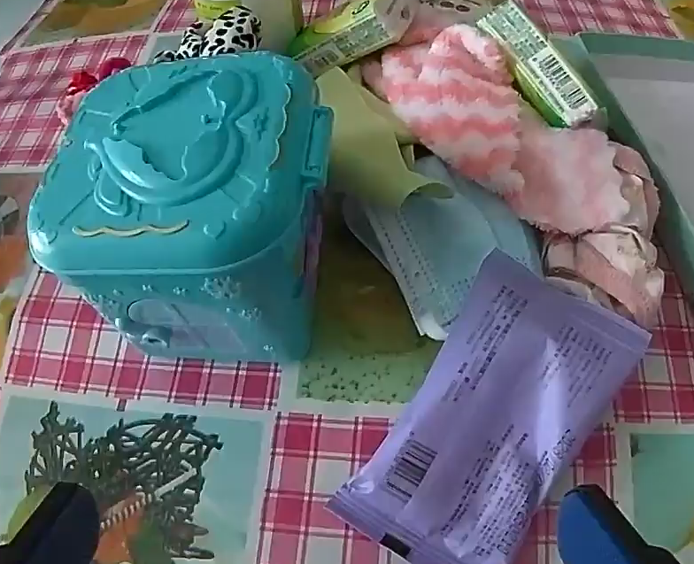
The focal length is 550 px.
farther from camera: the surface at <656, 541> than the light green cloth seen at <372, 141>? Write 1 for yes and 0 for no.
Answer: 0
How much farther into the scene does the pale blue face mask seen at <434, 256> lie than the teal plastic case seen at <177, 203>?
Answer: about 7.1 cm
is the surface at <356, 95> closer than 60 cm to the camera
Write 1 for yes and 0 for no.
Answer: 1
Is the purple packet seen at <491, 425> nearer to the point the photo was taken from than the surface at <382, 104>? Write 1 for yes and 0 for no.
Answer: 1
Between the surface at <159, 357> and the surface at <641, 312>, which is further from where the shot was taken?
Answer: the surface at <159, 357>
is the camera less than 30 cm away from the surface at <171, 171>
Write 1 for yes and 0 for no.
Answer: 1
